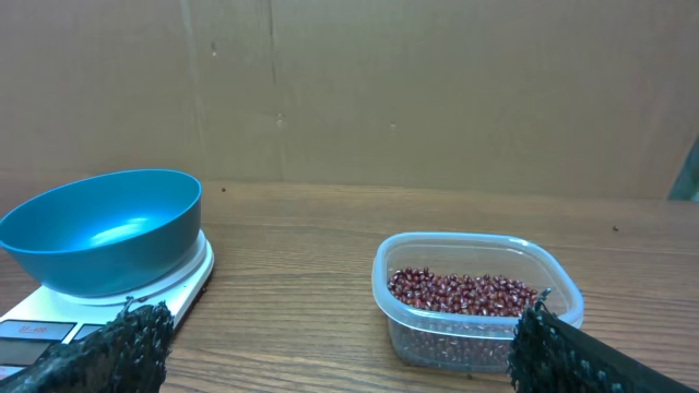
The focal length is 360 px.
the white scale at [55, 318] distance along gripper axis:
6 inches.
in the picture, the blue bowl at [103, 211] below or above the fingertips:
Above.
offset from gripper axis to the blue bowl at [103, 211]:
Left: 11 inches / down: 4 inches.
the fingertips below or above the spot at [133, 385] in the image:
Above.
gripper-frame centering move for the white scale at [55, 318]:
Left: 10 inches / down: 6 inches.
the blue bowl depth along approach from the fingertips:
11 inches.
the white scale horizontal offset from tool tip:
Left: 10 inches.
